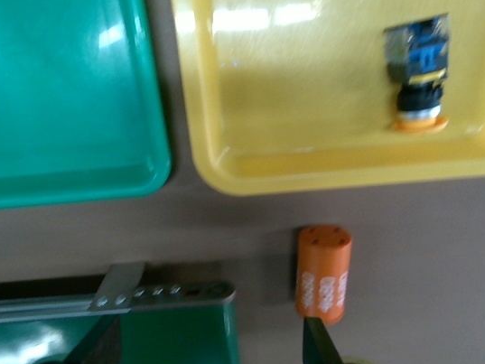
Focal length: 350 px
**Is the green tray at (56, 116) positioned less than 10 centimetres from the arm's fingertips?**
No

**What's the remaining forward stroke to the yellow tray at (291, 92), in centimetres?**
12.8 centimetres

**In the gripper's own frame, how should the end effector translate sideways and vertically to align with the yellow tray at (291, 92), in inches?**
2.1 inches right, 5.2 inches up

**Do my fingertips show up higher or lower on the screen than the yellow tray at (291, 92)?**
Lower

